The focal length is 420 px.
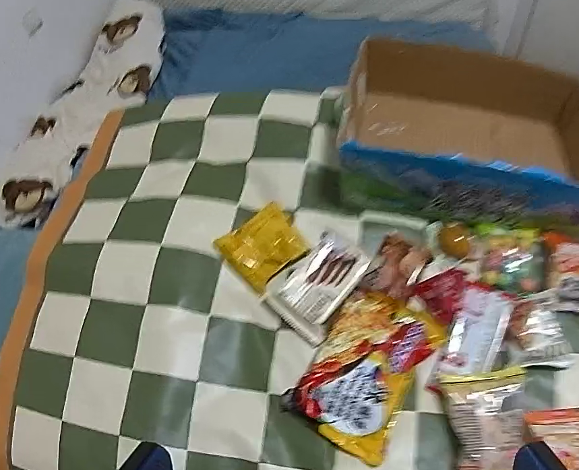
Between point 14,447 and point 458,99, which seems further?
point 458,99

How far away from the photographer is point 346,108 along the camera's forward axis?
45.7 centimetres

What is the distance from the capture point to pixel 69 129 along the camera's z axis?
1.104 m

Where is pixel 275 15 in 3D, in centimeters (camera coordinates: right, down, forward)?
(-8.6, -94.5, 159.4)

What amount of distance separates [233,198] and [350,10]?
4.836 ft

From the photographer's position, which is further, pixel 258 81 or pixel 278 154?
pixel 258 81

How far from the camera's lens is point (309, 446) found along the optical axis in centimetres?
36.8

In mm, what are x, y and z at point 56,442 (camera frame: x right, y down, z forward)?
(-275, 214, 372)

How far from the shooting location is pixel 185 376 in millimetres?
407

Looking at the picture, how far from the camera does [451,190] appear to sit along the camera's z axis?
427mm

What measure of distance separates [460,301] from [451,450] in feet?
0.526

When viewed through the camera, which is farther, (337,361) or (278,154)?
(278,154)

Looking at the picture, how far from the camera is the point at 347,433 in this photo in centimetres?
35.9

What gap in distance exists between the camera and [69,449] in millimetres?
368

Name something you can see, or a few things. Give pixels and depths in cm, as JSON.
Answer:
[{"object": "bear-print pillow", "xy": [83, 109], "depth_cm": 115.8}]

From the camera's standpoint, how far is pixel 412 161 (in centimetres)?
40.5

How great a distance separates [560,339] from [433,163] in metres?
0.236

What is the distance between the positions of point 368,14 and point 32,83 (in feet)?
4.309
